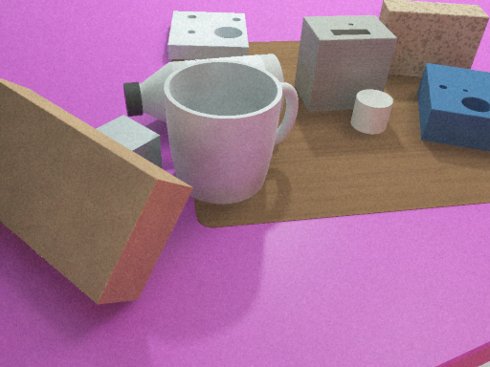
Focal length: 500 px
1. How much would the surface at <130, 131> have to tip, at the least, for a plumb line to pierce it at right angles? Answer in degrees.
0 deg
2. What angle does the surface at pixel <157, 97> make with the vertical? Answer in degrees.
23 deg
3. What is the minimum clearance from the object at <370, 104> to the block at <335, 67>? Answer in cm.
1 cm
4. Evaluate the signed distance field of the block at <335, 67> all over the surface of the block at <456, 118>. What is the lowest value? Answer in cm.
4 cm
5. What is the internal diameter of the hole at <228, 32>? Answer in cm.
3 cm
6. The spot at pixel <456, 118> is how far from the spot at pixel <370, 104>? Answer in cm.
8 cm
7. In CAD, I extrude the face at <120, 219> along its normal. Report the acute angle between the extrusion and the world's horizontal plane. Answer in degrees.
40 deg
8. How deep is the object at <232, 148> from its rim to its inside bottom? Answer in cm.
8 cm
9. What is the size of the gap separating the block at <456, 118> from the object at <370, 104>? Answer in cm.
3 cm
